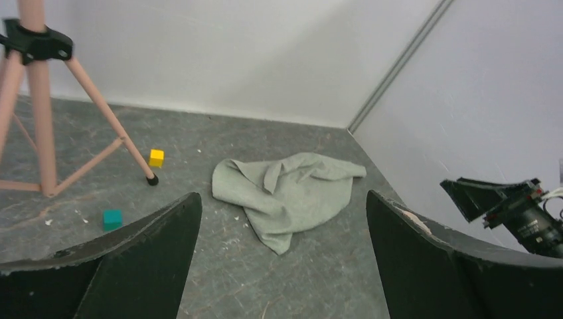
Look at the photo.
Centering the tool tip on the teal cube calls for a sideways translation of 0.285 m to the left.
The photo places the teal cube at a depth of 0.472 m.
